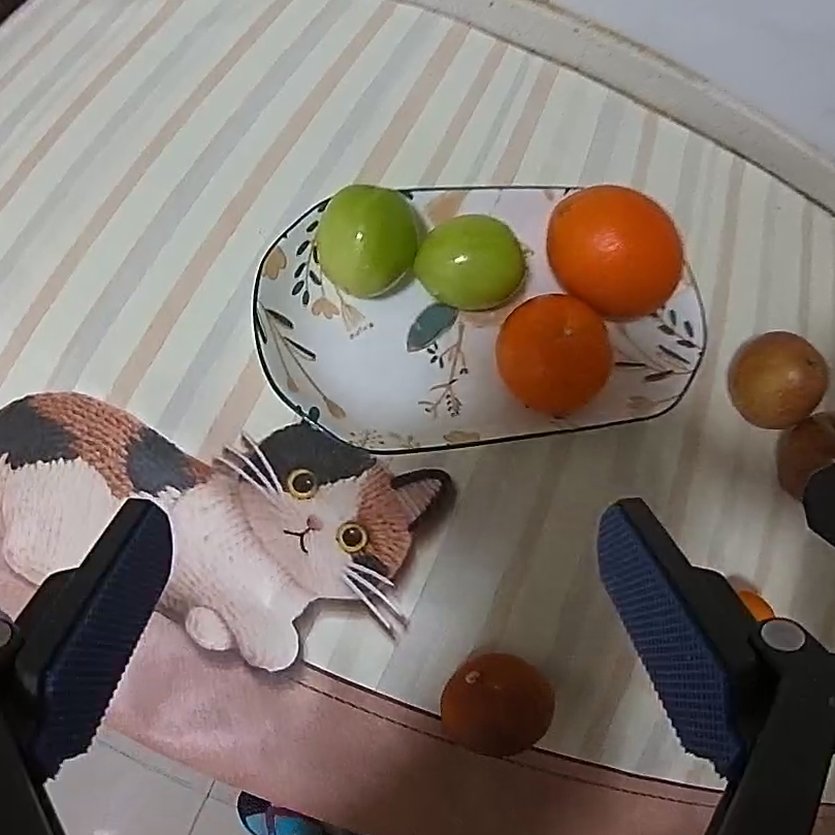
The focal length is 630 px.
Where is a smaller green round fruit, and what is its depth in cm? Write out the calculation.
Location: (471, 261)
Edges: (436, 227), (508, 298)
Size in the image = √((508 − 436)² + (298 − 227)²) = 101 px
Actual size ≈ 5.6 cm
Distance from the camera = focal length × actual size ÷ size in the image = 630 × 5.6 ÷ 101 = 34.9 cm
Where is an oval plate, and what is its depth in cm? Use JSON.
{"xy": [390, 373], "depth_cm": 35.9}
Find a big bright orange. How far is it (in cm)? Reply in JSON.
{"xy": [614, 248], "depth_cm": 33.1}
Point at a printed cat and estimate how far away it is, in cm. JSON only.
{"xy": [299, 517], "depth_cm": 32.8}
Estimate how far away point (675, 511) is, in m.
0.352
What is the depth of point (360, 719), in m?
0.288
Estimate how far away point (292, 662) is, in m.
0.297
